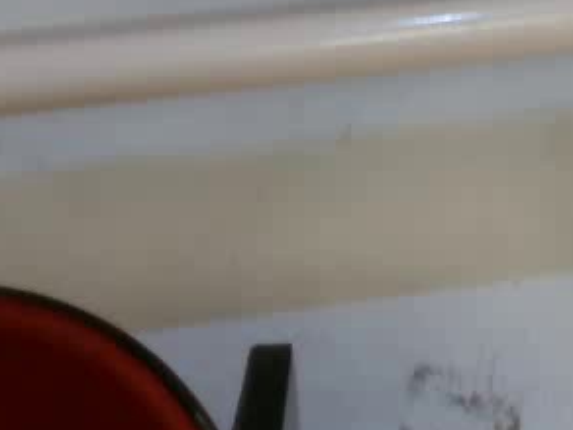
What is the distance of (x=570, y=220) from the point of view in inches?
14.41

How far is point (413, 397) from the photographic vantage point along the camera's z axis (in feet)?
1.11

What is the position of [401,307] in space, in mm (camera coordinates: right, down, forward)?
(34, 27, 353)

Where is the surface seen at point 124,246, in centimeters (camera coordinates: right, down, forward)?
(-4.9, 0.9, 36.4)

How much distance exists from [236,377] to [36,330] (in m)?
0.07

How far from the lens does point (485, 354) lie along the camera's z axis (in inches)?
13.59

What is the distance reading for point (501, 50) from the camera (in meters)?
0.27

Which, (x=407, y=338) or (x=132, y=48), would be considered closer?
(x=132, y=48)

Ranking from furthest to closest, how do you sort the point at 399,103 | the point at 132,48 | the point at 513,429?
the point at 399,103 → the point at 513,429 → the point at 132,48

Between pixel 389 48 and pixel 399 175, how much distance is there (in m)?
0.12

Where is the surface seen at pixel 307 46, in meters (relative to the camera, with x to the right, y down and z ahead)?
(0.005, -0.038, 0.263)

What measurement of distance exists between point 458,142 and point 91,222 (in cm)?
11.9

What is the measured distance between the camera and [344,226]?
366 millimetres

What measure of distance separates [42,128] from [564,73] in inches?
6.80

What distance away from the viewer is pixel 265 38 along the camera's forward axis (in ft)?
0.86

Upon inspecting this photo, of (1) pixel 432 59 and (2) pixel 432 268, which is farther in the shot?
(2) pixel 432 268

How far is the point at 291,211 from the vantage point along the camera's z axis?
0.37 metres

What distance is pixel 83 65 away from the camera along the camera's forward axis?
258mm

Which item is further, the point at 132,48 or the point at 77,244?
the point at 77,244

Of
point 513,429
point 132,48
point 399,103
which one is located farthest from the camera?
point 399,103

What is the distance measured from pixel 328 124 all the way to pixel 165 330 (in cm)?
8.7

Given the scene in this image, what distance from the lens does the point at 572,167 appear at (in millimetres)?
375

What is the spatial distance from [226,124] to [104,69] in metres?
0.13
